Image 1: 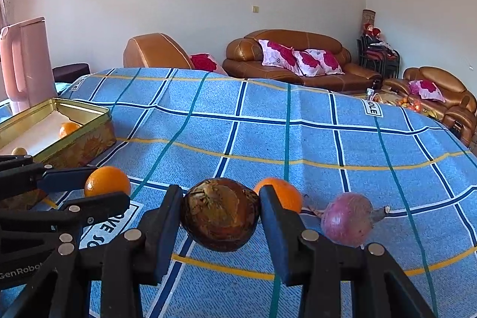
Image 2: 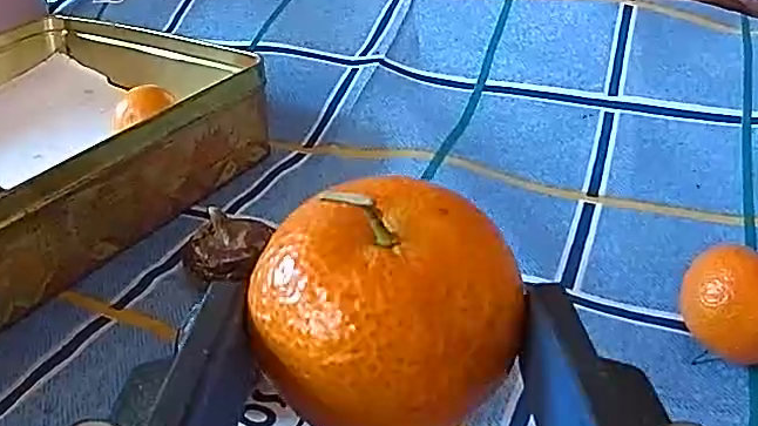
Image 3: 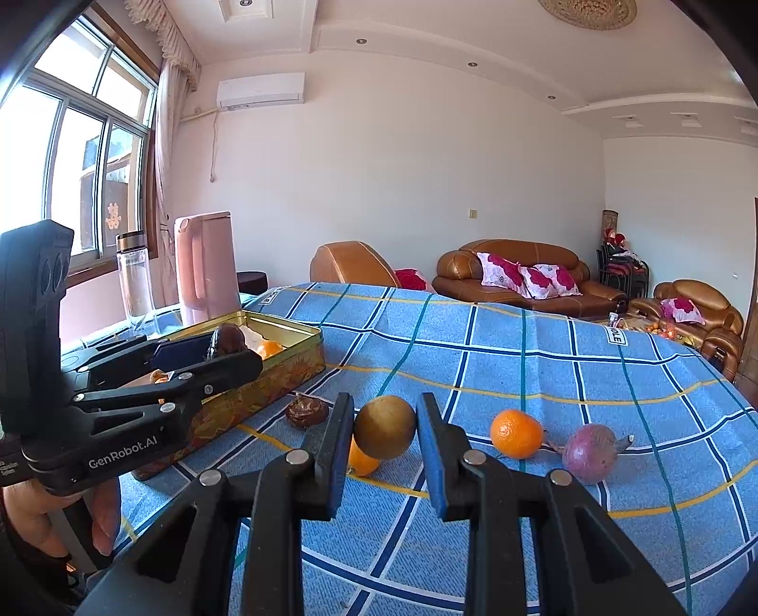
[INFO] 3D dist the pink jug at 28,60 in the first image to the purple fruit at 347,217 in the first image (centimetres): 60
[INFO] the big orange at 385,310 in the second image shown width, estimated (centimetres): 4
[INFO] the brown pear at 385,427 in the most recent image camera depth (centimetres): 11
